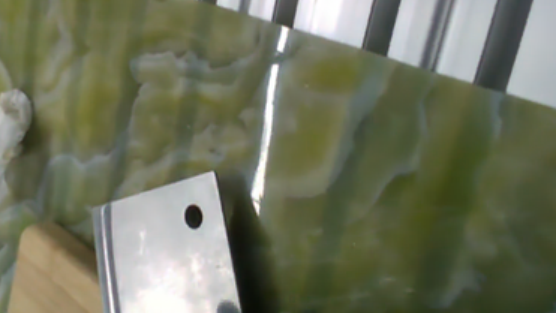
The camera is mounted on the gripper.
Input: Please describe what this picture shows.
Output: A shiny metallic piece with a dark round hole lies over a glossy, marbled green surface, with a tan item at the lower left, a whitish object at the left edge and light and dark stripes along the top.
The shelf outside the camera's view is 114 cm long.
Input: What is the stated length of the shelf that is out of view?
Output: 114 cm
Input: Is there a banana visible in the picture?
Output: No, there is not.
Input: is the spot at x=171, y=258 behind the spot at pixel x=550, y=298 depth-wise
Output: yes
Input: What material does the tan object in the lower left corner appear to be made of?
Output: It appears to be made of wood.
